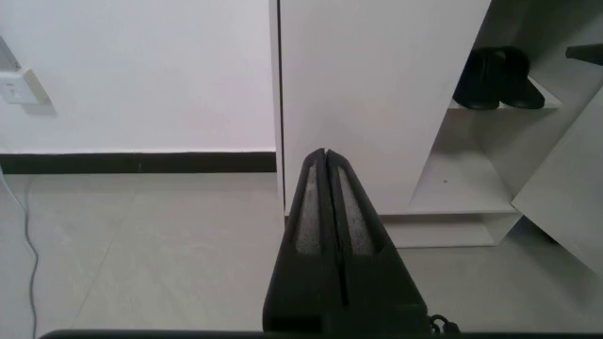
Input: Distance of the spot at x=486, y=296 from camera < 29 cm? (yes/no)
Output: No
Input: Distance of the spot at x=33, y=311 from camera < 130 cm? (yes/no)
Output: Yes
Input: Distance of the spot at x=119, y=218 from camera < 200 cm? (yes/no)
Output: Yes
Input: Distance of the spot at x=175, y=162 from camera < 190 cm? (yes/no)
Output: Yes
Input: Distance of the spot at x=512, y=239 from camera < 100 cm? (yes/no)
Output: Yes
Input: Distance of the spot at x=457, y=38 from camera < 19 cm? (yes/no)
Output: No
